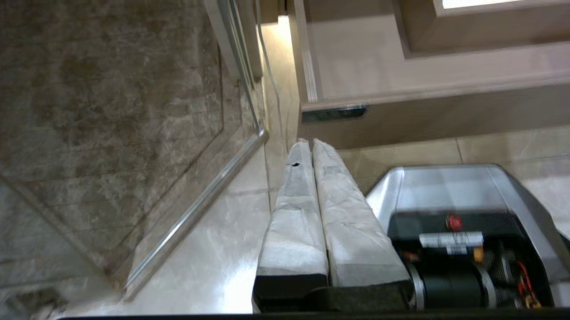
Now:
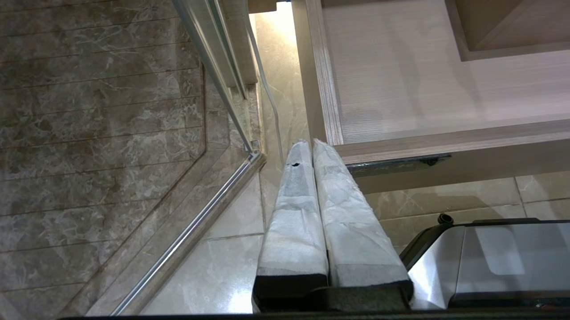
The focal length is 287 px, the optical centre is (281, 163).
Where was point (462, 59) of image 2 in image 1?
[405, 58]
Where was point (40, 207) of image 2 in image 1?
[98, 171]
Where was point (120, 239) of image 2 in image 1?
[159, 194]
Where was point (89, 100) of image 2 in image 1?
[131, 90]
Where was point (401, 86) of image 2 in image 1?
[363, 76]
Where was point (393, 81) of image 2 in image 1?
[358, 72]
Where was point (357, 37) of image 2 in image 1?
[333, 42]
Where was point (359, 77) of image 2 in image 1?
[334, 69]
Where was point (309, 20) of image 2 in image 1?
[298, 32]
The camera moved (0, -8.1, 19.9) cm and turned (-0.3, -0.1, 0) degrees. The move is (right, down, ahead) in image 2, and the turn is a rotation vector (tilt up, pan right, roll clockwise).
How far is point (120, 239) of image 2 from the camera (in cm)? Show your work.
Match in image 1: (159, 194)
Lens distortion: small
Without the rotation = (159, 194) rotated by (0.3, 0.1, 0) degrees = (160, 192)
Parallax in y = 192 - 239 = -47 px
Pixels from centre = 192 - 163 = 29 px
Depth = (focal length * move down - pixels from centre * move ahead) / parallax = (287 * (-8.1) - 29 * 19.9) / (-47) = (-2324.7 - 577.1) / (-47) = -2901.8 / (-47) = 61.7 cm
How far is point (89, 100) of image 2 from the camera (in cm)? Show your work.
Match in image 1: (131, 90)
Lens distortion: small
Without the rotation = (131, 90) rotated by (0.3, 0.1, 0) degrees = (131, 88)
Parallax in x = 131 - 89 = 42 px
Pixels from centre = 131 - 281 = -150 px
Depth = (focal length * move right - pixels from centre * move ahead) / parallax = (287 * 0 - (-150) * 19.9) / 42 = (0 - (-2985)) / 42 = 2985 / 42 = 71.1 cm
